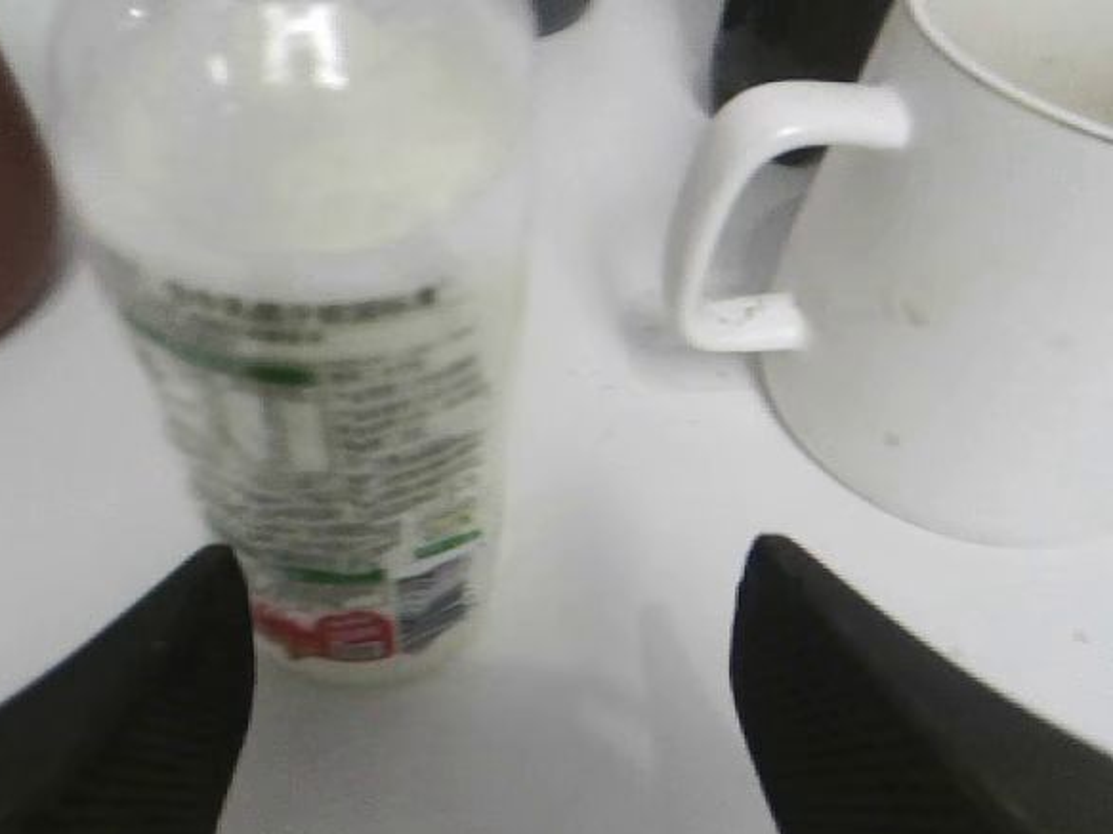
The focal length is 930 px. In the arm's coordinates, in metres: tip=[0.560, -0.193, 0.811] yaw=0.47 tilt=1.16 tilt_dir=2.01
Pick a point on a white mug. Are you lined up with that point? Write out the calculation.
White mug: pixel (932, 329)
Where the gripper would land, going straight down: (478, 751)
Gap right in the image ~ 0.080 m
Gap up in the image ~ 0.062 m
Image right, in the arm's axes = (cos(yaw), sin(yaw)) = (cos(0.47), sin(0.47)) = (0.892, 0.453)
Image up, in the arm's axes = (-sin(yaw), cos(yaw)) = (-0.453, 0.892)
Move = gap right * image right + gap up * image up = 0.080 * (0.892, 0.453) + 0.062 * (-0.453, 0.892) = (0.043, 0.092) m
Goal = tip + move = (0.560, -0.193) + (0.043, 0.092) = (0.603, -0.101) m
Length of the move = sqrt(0.043**2 + 0.092**2) = 0.102 m
Lined up (within 0.02 m)? 0.102 >= 0.02, so no
